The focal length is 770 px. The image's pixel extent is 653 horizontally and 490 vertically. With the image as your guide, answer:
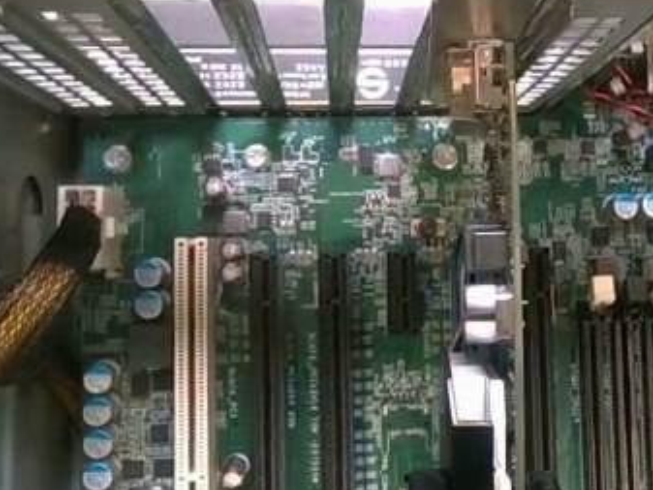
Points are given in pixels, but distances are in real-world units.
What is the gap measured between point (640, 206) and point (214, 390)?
14.4 centimetres

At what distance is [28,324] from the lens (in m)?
0.17

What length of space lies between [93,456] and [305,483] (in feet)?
0.20

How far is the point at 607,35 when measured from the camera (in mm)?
155

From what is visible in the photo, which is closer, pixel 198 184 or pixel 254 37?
pixel 254 37

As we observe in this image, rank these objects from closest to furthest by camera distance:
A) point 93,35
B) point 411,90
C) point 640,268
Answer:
point 93,35 → point 411,90 → point 640,268

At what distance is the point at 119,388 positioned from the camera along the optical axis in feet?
0.77

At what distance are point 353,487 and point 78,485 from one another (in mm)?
80

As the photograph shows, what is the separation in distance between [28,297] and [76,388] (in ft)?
0.24

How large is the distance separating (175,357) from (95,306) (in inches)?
1.16

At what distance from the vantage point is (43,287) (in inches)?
6.74

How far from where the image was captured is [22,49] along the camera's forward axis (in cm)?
16.7

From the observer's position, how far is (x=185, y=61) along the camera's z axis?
0.18 m

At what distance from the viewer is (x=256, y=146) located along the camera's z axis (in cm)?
24.0

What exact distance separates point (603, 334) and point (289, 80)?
0.12 metres

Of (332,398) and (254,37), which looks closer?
(254,37)

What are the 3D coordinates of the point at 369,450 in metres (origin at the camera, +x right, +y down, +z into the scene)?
(0.013, 0.062, 0.235)

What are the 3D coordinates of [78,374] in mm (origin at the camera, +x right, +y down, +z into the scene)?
(-72, 38, 237)

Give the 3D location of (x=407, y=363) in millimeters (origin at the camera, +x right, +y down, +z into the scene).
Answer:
(25, 36, 236)

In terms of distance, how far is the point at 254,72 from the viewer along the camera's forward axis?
0.635ft

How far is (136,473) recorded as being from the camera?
234 millimetres

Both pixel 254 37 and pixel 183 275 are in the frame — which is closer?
pixel 254 37

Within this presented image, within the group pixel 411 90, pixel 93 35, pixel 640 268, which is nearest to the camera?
pixel 93 35
